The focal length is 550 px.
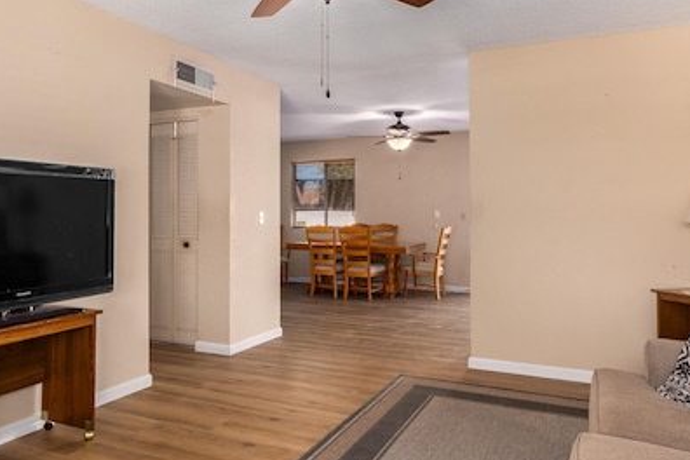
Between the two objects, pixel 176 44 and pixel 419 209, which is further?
pixel 419 209

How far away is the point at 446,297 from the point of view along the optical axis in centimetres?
768

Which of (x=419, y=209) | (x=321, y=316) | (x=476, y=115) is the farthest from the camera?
(x=419, y=209)

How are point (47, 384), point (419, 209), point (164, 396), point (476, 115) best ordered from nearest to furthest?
1. point (47, 384)
2. point (164, 396)
3. point (476, 115)
4. point (419, 209)

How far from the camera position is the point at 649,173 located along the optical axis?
12.3 ft

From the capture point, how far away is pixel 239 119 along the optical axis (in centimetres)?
460

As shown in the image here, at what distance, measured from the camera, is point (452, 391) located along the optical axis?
3604mm

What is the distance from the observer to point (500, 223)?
13.6 ft

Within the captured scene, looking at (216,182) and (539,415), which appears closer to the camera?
(539,415)

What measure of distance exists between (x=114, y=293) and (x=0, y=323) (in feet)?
3.26

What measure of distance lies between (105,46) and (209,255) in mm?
1930

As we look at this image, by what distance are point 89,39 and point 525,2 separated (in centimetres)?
255

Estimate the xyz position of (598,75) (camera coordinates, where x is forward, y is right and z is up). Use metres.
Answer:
(3.81, 1.74, 1.07)

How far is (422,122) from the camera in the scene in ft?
24.1

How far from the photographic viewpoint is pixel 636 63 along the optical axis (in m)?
3.71

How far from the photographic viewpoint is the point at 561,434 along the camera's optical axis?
291cm

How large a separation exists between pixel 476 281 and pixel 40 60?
3228 millimetres

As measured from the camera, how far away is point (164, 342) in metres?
4.85

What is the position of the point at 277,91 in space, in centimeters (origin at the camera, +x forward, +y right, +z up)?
(514, -64, 132)

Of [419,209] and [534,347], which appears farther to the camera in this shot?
[419,209]

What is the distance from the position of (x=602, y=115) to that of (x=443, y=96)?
2.08 meters

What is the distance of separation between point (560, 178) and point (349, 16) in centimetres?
188

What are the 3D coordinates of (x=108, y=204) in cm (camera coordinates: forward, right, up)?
(301, -131, 14)
